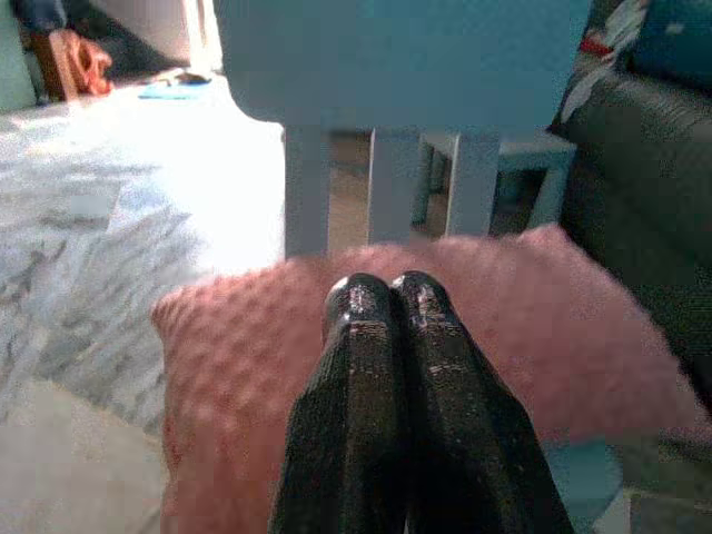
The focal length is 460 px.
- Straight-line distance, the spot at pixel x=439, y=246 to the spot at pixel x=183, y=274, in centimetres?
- 77.4cm
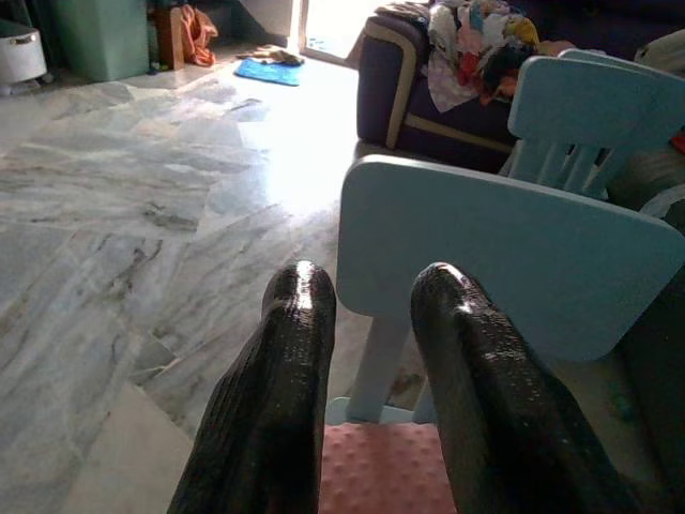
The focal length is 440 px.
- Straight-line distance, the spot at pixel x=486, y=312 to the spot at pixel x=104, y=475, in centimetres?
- 95.4cm
